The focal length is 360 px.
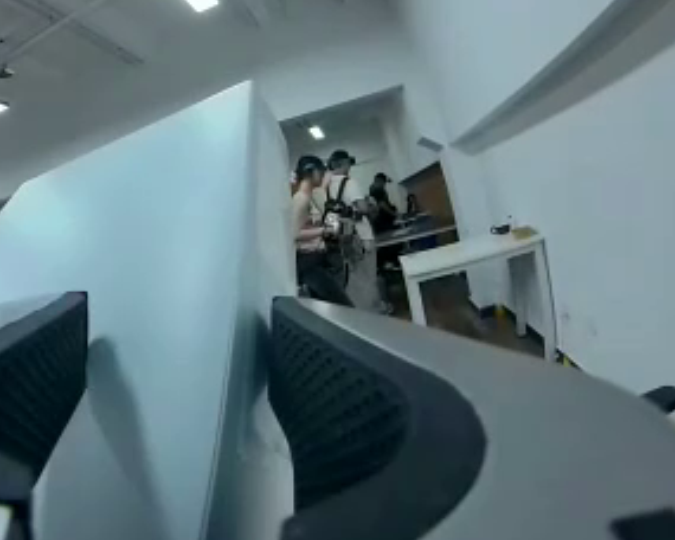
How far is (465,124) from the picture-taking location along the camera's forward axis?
242.4 centimetres

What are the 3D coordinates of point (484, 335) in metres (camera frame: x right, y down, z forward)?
(1.096, 0.511, 2.991)

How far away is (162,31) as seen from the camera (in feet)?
9.379

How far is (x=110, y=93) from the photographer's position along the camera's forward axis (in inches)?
130.07

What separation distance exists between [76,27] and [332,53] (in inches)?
99.85

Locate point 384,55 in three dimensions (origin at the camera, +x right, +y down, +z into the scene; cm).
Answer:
(56.3, -186.0, 304.0)

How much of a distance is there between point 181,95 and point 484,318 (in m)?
3.563

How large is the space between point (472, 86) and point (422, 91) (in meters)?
1.137

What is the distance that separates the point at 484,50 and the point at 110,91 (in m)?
3.949

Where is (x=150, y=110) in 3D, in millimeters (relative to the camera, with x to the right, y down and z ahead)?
(-1985, -1689, 3294)

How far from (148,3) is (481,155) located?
3.162 meters

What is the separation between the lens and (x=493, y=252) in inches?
87.58

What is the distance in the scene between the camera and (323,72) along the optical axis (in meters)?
3.114

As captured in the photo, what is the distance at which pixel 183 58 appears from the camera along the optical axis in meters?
3.174

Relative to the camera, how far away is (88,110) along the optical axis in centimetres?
335.2

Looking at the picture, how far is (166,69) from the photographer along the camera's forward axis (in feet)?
10.523

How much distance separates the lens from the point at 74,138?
11.226 feet

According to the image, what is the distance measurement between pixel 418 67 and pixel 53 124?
4505 mm
